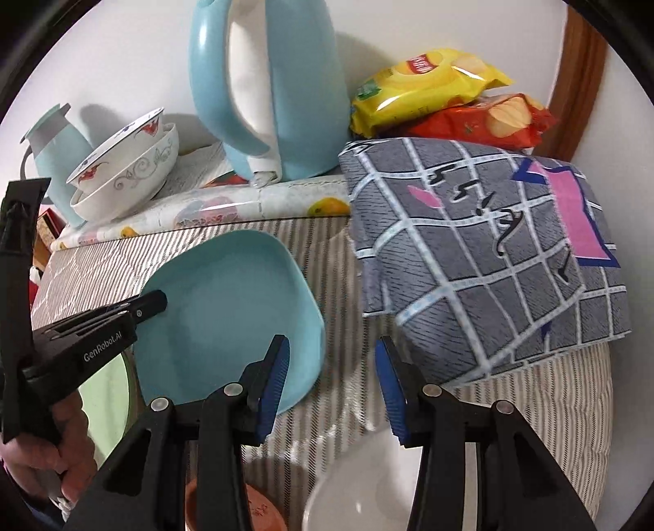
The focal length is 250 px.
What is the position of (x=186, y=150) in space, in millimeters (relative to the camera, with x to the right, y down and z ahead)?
(-250, -219, 337)

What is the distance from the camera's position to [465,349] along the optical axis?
0.10 m

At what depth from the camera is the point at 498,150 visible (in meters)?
0.15

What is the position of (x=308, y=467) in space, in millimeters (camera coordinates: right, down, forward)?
(-15, 120, 128)

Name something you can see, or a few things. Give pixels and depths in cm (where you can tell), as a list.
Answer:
- white plate (360,490)
- folded checked cloth (482,253): 14.4 cm
- small brown dish (261,510)
- blue jug (57,150)

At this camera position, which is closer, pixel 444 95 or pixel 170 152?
pixel 444 95

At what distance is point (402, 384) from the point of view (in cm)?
7.9

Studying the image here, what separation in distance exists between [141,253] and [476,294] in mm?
320

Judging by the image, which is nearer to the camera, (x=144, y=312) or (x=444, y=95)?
(x=144, y=312)

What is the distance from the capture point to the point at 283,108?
6.76 inches

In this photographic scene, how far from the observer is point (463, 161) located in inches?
6.01

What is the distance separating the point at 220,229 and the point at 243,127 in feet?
0.37

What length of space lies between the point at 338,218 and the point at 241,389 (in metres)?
0.18

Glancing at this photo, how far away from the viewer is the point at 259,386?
7.8cm

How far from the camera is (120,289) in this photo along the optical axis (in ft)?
0.68

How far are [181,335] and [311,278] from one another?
0.374 ft

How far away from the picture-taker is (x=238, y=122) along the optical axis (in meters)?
0.14

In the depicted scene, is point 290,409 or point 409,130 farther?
point 409,130
